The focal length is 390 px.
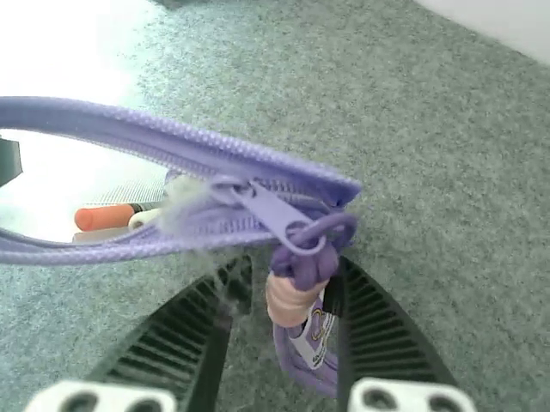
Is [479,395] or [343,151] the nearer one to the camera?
[479,395]

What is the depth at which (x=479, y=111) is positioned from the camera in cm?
33.9

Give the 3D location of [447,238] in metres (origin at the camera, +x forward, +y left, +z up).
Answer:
(0.283, -0.119, -0.023)

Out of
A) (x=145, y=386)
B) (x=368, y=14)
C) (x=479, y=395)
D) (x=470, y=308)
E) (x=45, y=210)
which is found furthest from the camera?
(x=368, y=14)

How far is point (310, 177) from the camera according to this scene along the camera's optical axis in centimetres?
9.9

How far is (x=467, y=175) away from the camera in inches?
12.15

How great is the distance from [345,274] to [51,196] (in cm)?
28.3

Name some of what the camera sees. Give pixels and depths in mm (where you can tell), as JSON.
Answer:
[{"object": "orange-tipped pen", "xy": [104, 217]}, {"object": "pink bead", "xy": [292, 296], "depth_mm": 104}, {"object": "purple zipper slider", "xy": [259, 202], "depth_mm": 94}]

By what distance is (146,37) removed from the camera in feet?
1.318

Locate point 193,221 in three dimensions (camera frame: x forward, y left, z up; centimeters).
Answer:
(9.4, 2.2, -0.4)

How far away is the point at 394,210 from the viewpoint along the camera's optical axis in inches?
11.63

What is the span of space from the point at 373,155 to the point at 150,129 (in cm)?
25.0

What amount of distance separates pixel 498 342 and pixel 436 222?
0.088m

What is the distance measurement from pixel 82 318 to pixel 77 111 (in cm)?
21.2

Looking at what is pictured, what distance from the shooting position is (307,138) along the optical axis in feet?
1.091

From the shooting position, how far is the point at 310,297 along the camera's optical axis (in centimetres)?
10.5

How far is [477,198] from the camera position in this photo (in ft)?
0.978

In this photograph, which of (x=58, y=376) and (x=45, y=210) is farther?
(x=45, y=210)
